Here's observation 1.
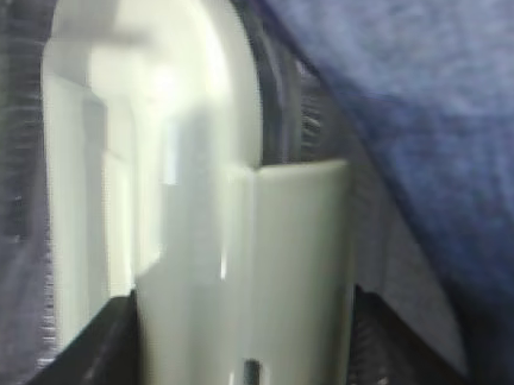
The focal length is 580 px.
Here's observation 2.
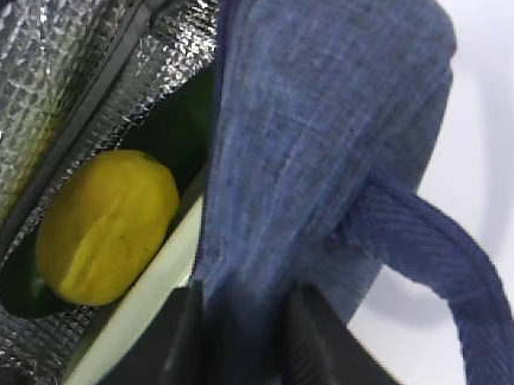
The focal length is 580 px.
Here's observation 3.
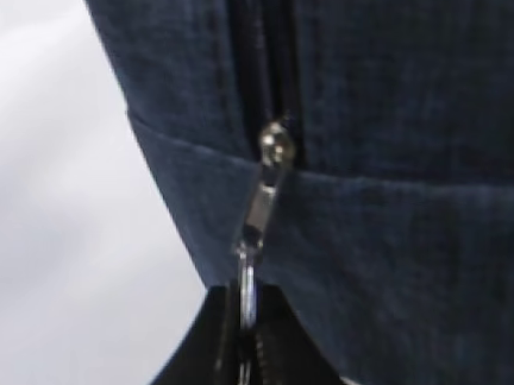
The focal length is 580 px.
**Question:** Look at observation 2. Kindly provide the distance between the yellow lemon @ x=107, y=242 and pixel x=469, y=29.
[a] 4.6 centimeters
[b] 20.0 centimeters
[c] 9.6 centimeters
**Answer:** [b] 20.0 centimeters

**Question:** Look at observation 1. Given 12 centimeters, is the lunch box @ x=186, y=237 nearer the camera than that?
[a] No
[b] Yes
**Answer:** [b] Yes

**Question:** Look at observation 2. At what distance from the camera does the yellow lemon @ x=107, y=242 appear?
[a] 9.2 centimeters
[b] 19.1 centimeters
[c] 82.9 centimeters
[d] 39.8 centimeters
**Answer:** [b] 19.1 centimeters

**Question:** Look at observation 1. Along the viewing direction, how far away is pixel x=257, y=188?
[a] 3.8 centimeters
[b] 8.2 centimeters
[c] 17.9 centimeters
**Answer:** [b] 8.2 centimeters

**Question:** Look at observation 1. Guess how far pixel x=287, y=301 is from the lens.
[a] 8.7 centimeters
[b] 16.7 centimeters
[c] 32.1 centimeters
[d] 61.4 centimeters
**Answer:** [a] 8.7 centimeters

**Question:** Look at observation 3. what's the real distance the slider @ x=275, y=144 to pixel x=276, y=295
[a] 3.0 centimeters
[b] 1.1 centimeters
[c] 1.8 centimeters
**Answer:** [a] 3.0 centimeters

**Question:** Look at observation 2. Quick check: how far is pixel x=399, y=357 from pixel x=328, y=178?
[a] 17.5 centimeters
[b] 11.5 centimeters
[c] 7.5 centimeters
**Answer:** [a] 17.5 centimeters

